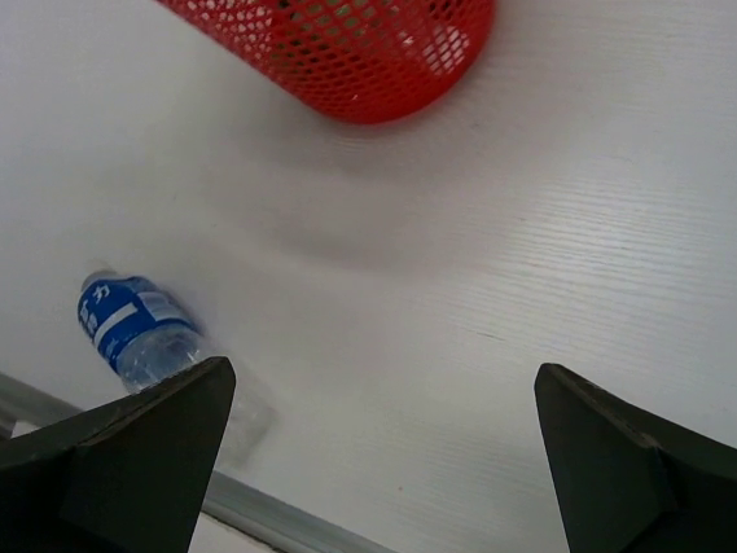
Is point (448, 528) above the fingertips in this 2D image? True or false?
false
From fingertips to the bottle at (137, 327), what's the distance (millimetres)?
278 mm
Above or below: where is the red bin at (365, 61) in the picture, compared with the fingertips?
above
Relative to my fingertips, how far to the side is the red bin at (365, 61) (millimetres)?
left by 18 mm
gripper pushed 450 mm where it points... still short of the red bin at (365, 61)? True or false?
false
